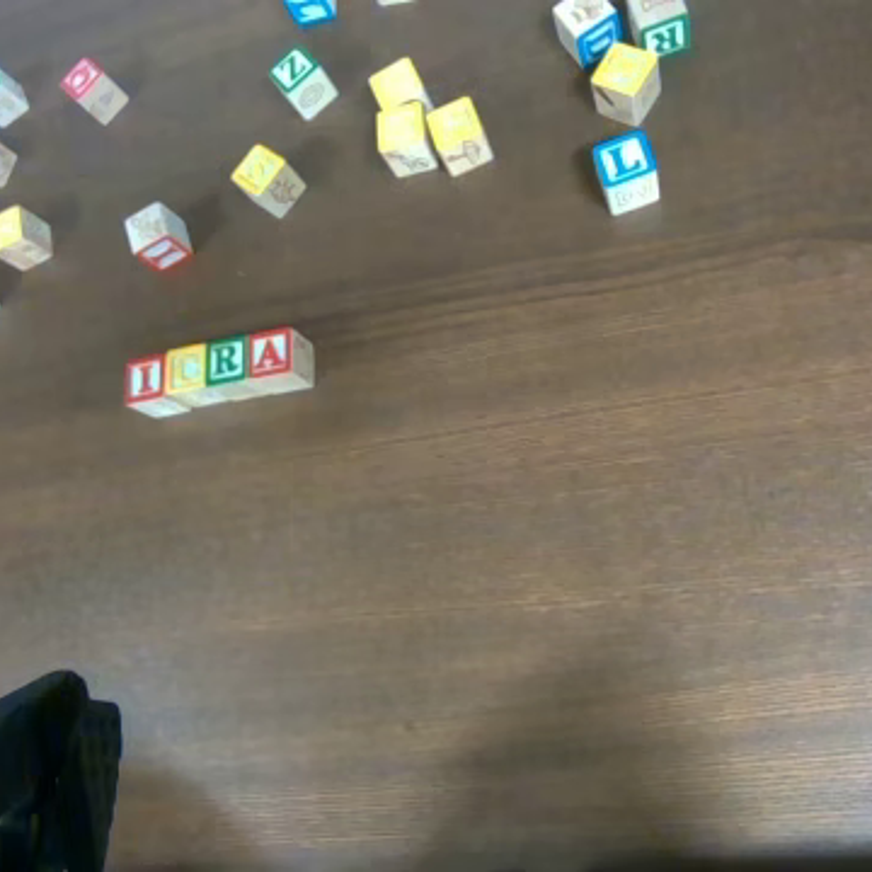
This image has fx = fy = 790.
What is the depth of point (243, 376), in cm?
48.9
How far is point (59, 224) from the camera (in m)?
0.61
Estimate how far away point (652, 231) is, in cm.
47.0
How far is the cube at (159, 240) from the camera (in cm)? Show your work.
Physical span ≈ 4.2 cm
Edges: (146, 210), (171, 268)
Apparent span = sqrt((171 - 146)^2 + (268 - 210)^2) = 63 px
Depth = focal length * physical span / apparent span = 790 * 4.2 / 63 = 52.7 cm
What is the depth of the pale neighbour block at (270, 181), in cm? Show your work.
Physical span ≈ 4.2 cm
Edges: (243, 160), (294, 200)
Apparent span = sqrt((294 - 243)^2 + (200 - 160)^2) = 65 px
Depth = focal length * physical span / apparent span = 790 * 4.2 / 65 = 51.0 cm
